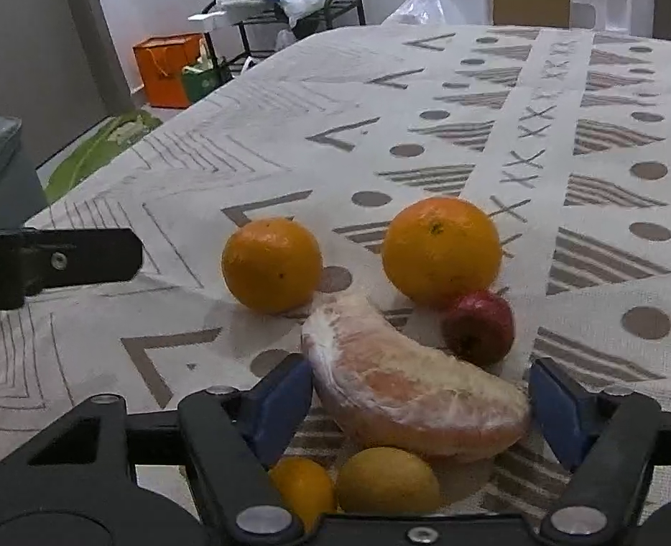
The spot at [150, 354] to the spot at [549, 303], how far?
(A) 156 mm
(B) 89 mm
A
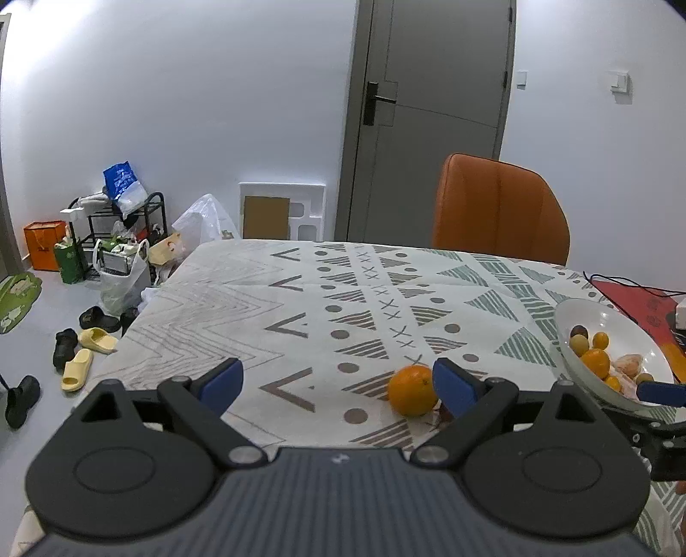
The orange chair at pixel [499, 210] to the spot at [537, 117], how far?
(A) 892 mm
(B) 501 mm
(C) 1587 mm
A
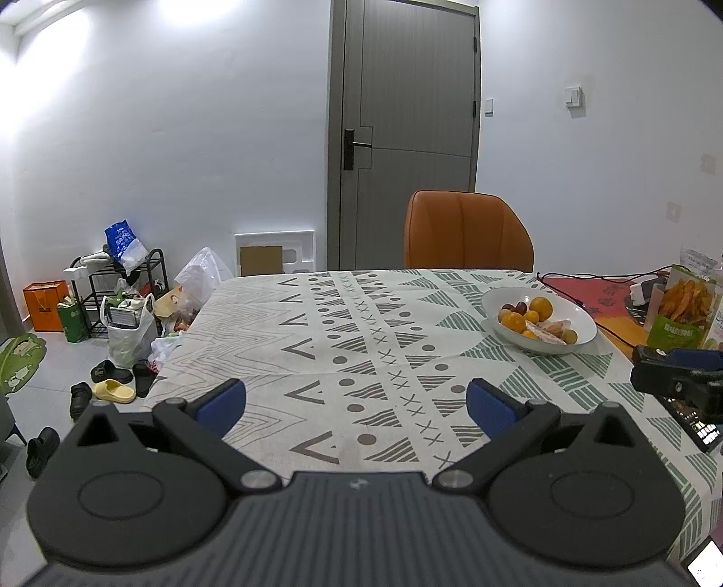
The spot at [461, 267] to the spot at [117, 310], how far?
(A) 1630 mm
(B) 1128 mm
A
